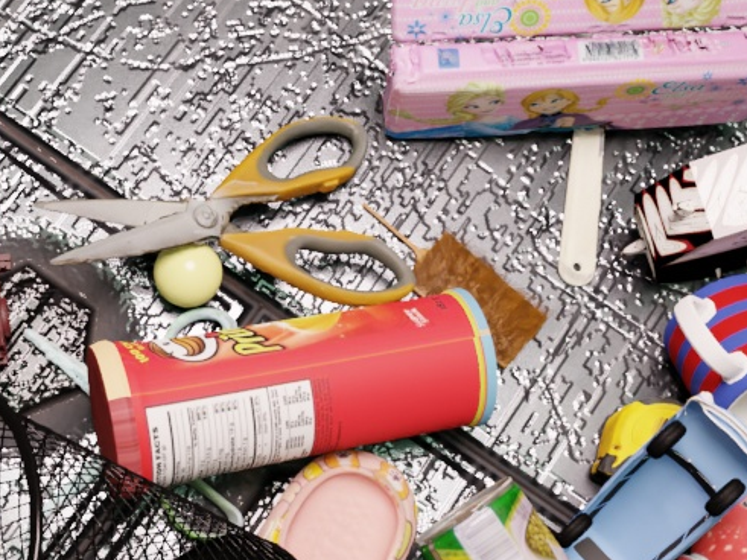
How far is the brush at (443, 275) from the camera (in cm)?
84.5
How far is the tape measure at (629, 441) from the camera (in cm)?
82.3
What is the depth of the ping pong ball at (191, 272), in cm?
81.5
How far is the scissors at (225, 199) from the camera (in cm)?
81.3
